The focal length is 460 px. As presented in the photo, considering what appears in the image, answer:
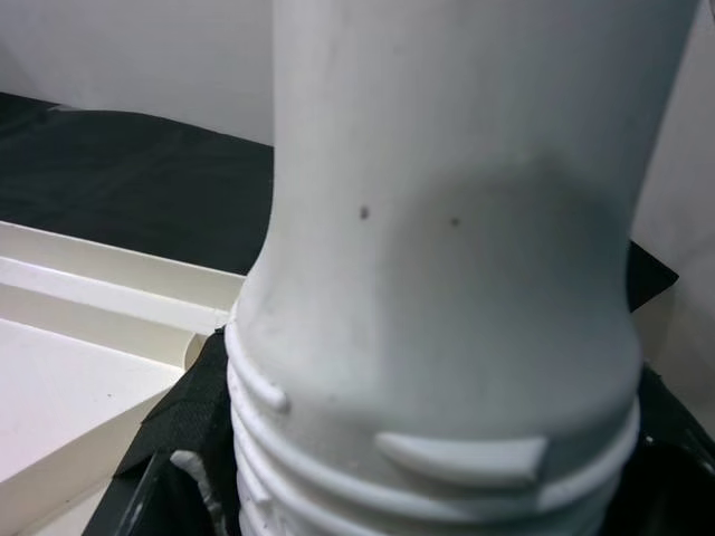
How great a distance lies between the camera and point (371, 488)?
0.182 feet

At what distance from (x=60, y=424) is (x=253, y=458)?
0.224 m

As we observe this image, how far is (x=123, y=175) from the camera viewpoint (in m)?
0.434

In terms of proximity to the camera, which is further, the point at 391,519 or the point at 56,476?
the point at 56,476

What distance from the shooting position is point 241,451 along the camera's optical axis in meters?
0.064

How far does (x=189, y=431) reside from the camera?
2.51 inches

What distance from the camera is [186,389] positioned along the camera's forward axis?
71 millimetres

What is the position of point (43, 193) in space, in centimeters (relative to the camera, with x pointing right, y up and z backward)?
(-29.3, 6.3, -40.7)

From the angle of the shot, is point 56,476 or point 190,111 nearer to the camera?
point 56,476

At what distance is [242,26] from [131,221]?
23.9cm

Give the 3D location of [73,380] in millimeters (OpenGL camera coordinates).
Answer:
(-162, -65, -248)

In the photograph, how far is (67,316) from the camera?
278 millimetres

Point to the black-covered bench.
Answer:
(113,155)

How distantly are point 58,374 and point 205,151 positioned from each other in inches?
11.33

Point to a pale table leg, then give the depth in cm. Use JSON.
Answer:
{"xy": [458, 222], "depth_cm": 5.7}

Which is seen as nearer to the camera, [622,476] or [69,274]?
[622,476]

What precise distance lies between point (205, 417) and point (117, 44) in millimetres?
585

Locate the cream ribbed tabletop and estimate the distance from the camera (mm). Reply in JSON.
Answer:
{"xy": [91, 335], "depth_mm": 272}

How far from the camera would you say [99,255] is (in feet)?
0.989

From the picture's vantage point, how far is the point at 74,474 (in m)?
0.194
